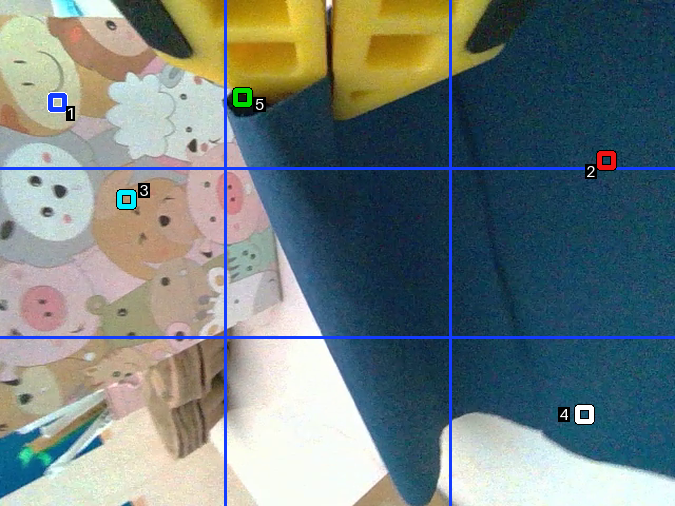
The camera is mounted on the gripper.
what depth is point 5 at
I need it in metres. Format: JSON {"value_m": 0.077}
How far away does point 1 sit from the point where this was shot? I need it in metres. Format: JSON {"value_m": 0.208}
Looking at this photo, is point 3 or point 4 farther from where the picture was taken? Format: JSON {"value": "point 3"}
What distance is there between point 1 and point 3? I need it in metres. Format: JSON {"value_m": 0.058}
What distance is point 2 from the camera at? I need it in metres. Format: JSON {"value_m": 0.138}
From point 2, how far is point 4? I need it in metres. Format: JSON {"value_m": 0.104}
